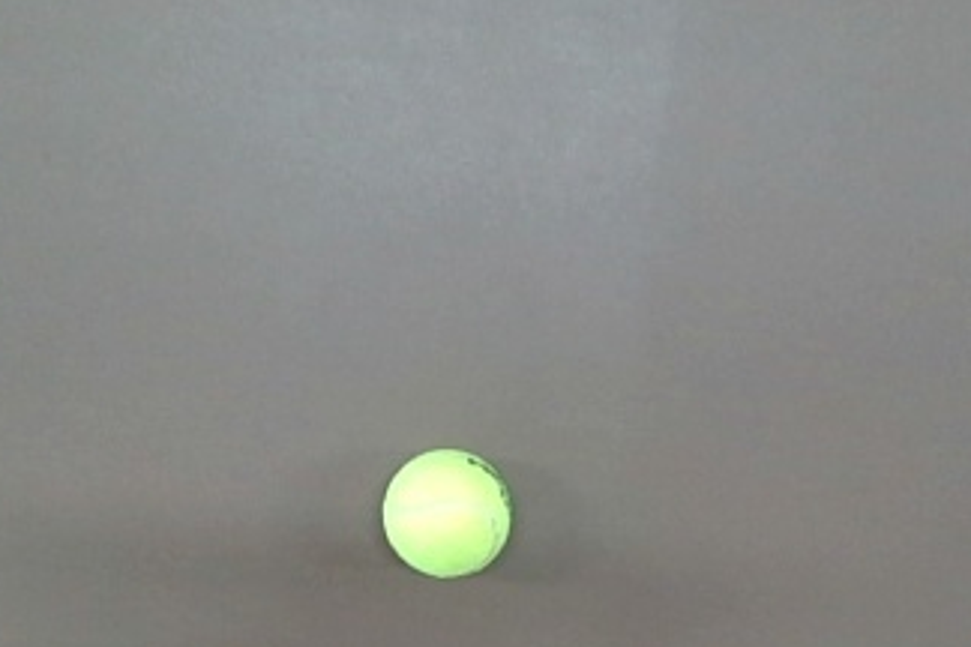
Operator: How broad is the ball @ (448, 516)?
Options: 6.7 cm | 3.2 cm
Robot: 6.7 cm
